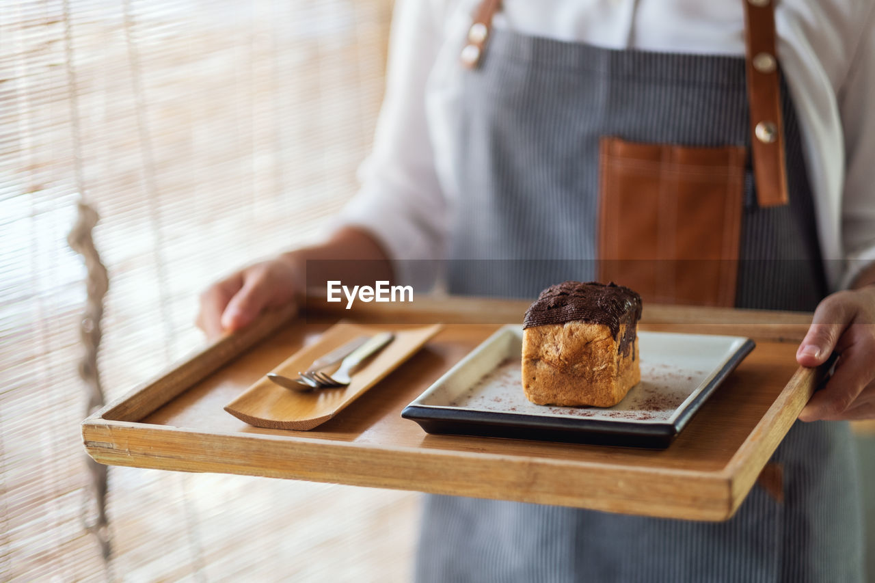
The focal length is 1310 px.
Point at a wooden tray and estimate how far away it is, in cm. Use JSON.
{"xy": [465, 461], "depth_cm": 68.2}
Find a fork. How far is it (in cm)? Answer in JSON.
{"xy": [318, 366], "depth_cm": 82.6}
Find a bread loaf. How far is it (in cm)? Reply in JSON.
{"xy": [581, 345], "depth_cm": 75.4}
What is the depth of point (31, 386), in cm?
90.0
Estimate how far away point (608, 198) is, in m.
0.991
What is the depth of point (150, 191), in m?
1.041
